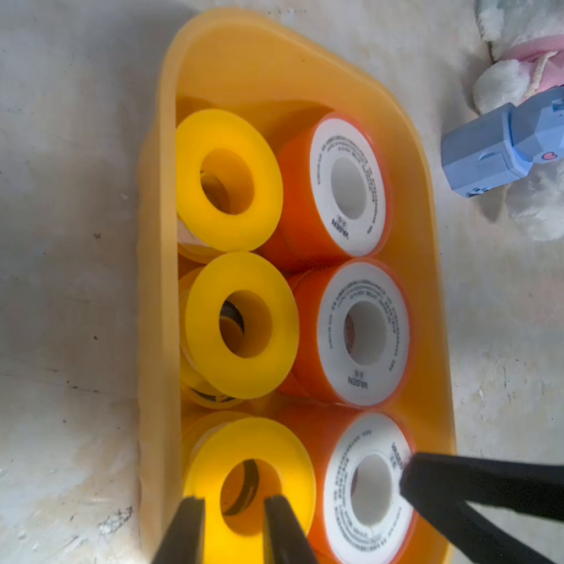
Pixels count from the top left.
| remaining stroke from the jaw tips to the storage box at (423, 247) | 5.3in |
| planar gripper move to the storage box at (423, 247) | 4.0in right, 0.9in up |
